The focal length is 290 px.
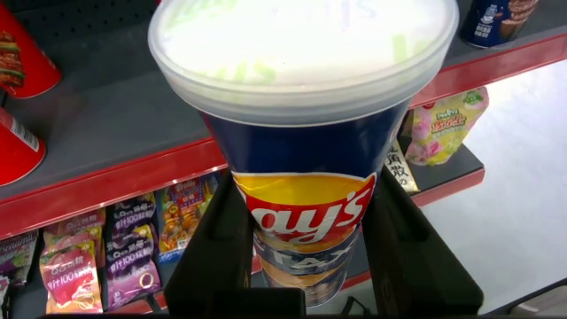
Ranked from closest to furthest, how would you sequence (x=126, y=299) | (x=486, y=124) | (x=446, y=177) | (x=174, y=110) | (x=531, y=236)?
1. (x=174, y=110)
2. (x=126, y=299)
3. (x=446, y=177)
4. (x=531, y=236)
5. (x=486, y=124)

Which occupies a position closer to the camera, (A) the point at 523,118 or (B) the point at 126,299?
(B) the point at 126,299

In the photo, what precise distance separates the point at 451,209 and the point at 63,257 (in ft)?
4.602

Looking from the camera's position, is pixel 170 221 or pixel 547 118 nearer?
pixel 170 221

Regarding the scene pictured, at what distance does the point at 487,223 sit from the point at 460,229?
136mm

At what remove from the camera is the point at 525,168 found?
139.7cm

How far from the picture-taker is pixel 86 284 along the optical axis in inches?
24.71

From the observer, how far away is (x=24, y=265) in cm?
67.7

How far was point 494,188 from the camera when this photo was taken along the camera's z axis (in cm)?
133.8

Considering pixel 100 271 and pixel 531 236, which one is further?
pixel 531 236

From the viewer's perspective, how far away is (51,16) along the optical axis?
1.422 ft

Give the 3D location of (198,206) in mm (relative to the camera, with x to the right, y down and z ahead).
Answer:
(-198, 95, 694)

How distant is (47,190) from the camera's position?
293mm

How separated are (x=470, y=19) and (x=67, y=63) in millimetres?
565

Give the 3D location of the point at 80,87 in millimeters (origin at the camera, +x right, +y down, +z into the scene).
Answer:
(-272, -110, 386)

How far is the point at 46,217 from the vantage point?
303 millimetres

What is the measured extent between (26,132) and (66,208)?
9.0 centimetres

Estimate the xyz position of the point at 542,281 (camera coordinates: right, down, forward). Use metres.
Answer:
(1.041, 0.449, 1.131)

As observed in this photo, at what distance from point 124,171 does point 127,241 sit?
459mm

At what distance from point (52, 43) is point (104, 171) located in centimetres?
31.0

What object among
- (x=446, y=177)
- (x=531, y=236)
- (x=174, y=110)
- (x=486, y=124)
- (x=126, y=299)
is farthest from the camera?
(x=486, y=124)

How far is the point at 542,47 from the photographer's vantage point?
0.383 metres

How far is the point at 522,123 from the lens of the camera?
5.093ft
